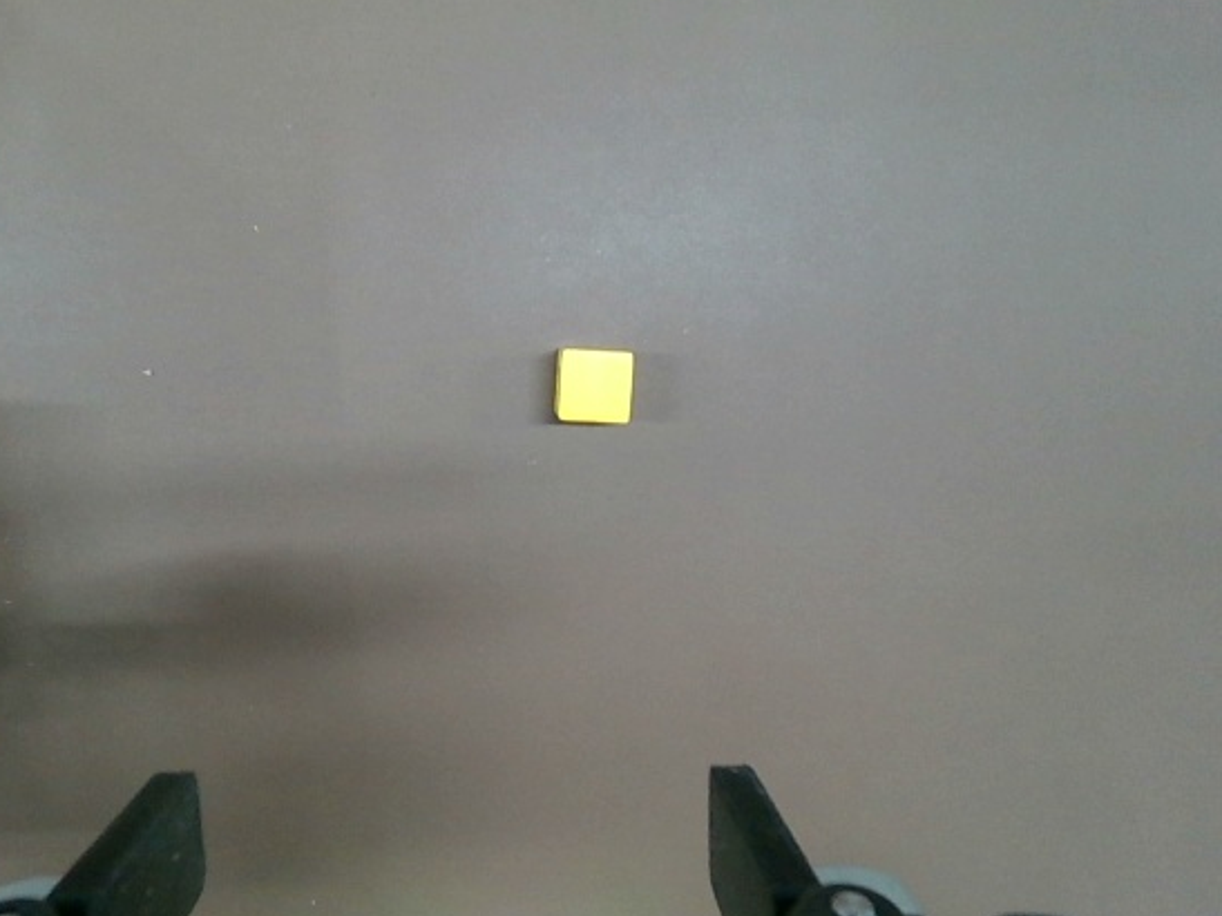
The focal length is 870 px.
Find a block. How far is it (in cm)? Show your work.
Position in the image: (595, 385)
Edge pixels: (555, 387), (633, 387)
Apparent size = 633 - 555 = 78 px
Physical size ≈ 5.5 cm
Distance from the camera = focal length · physical size / apparent size = 870 · 5.5 / 78 = 61.3 cm
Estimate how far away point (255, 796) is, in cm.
70.6
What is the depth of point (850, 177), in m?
0.63
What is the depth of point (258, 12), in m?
0.61
